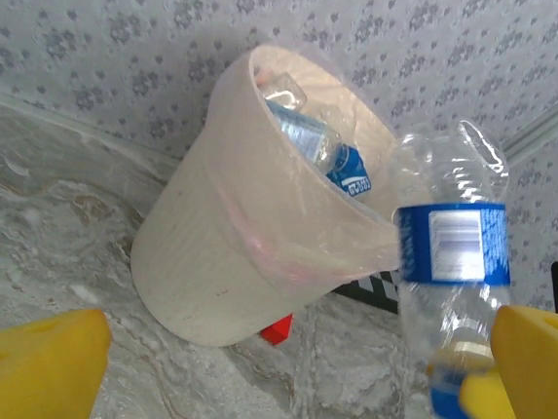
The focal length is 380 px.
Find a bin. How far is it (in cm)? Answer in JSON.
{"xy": [247, 236], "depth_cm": 33.7}
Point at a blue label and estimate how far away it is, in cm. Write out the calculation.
Pixel: (454, 243)
Opposite edges: (400, 246), (506, 243)
Apparent size = sqrt((506 - 400)^2 + (246 - 243)^2) = 106 px
True size: about 5.2 cm
Distance = focal length * true size / apparent size = 380 * 5.2 / 106 = 18.6 cm
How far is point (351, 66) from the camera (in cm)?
62.4
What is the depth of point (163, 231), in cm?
41.9
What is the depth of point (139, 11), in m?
0.493
